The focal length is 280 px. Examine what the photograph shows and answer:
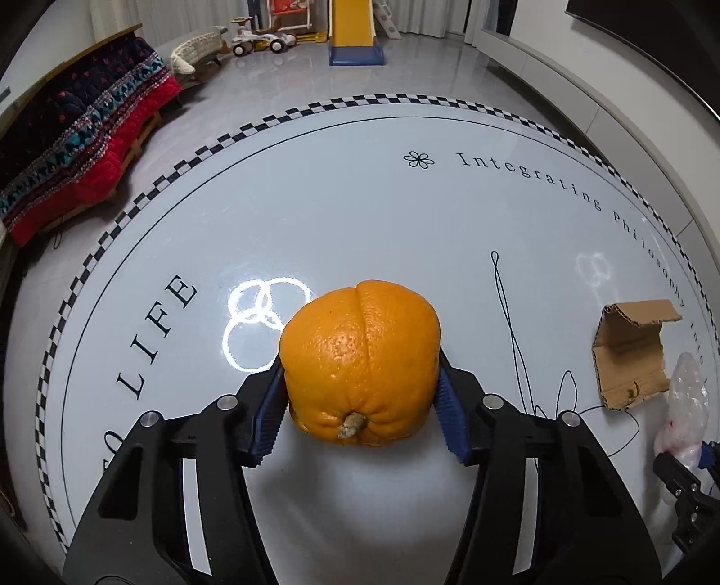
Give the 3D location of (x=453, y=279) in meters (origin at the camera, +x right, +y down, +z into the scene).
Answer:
(0.053, -0.004, 0.155)

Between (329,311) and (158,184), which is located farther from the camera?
(158,184)

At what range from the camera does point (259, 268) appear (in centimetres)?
15.4

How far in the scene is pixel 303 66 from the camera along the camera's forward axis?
56.16 inches

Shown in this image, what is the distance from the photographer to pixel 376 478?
0.346 ft

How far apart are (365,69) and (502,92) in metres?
0.96

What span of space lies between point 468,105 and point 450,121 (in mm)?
65

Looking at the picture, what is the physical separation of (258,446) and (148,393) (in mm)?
107

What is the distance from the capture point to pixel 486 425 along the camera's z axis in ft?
0.22

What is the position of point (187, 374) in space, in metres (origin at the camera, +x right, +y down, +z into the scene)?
(-0.094, 0.047, 0.123)

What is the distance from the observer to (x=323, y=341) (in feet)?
0.29

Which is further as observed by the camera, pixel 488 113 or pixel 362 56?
pixel 362 56

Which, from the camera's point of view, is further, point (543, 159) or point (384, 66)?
point (384, 66)

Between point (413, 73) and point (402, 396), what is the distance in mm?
1951

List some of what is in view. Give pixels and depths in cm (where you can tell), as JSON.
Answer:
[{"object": "round white table", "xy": [360, 202], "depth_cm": 18.1}, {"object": "orange", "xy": [360, 360], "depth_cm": 8.3}, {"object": "low white cabinet", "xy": [616, 139]}, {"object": "yellow slide", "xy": [353, 32]}, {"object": "toy car", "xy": [261, 42]}]

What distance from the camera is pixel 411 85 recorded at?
126.8 cm

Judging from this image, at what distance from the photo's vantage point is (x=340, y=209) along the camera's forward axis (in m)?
0.18

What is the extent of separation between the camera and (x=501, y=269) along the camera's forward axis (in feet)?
0.53
